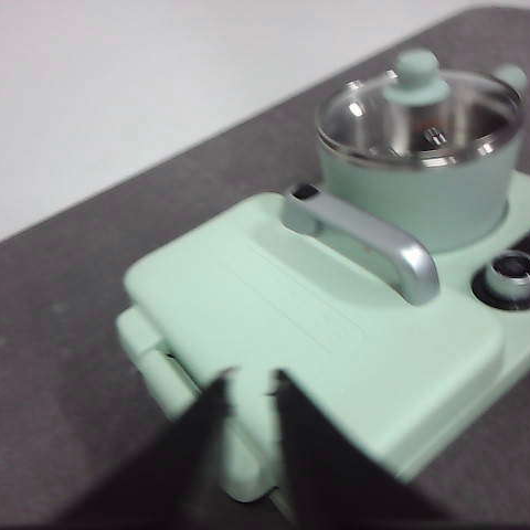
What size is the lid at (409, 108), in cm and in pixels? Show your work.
Real size ≈ 15.6 cm
Opposite edges: (318, 108), (521, 108)
Size in the image = 521 − 318 = 203 px
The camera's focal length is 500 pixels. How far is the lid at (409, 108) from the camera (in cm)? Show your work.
Depth = focal length × real size ÷ size in the image = 500 × 15.6 ÷ 203 = 38.4 cm
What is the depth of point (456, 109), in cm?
44.4
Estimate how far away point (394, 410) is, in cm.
26.8
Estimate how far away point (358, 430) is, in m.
0.264
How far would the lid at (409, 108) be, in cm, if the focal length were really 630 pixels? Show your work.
Depth = focal length × real size ÷ size in the image = 630 × 15.6 ÷ 203 = 48.4 cm
